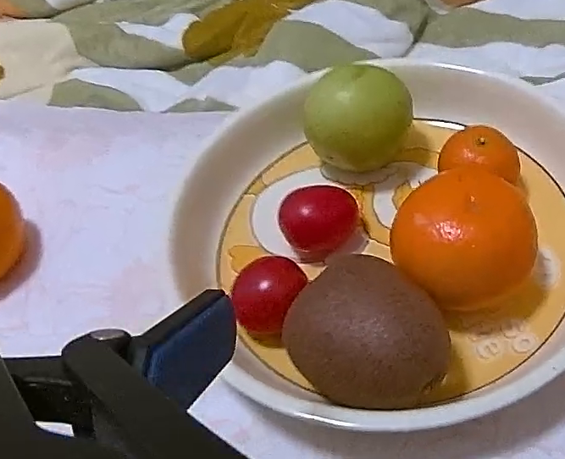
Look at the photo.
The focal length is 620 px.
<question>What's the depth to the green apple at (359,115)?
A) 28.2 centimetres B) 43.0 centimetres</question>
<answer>A) 28.2 centimetres</answer>
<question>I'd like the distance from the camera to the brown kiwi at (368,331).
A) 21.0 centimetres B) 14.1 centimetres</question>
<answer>A) 21.0 centimetres</answer>
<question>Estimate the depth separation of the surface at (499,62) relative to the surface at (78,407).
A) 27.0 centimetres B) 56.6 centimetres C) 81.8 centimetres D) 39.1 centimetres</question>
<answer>B) 56.6 centimetres</answer>
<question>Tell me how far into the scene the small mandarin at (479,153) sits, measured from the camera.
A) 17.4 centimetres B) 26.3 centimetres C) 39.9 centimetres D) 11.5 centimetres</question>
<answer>B) 26.3 centimetres</answer>
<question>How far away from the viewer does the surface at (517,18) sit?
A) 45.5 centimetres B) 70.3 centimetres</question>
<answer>B) 70.3 centimetres</answer>
